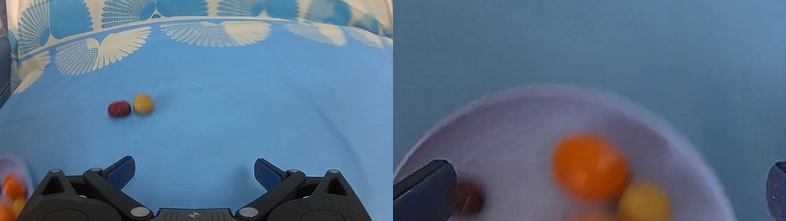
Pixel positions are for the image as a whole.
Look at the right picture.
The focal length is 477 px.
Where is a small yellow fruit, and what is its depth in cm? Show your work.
Location: (644, 205)
Edges: (620, 197), (671, 219)
Size in the image = √((671 - 620)² + (219 - 197)²) = 56 px
Actual size ≈ 2.8 cm
Depth = focal length · actual size / size in the image = 477 · 2.8 / 56 = 23.8 cm
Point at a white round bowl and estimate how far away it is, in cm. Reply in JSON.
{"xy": [710, 180], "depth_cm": 22.2}
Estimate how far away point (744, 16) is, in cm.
28.3
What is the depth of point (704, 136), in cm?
25.8
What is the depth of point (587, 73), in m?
0.282
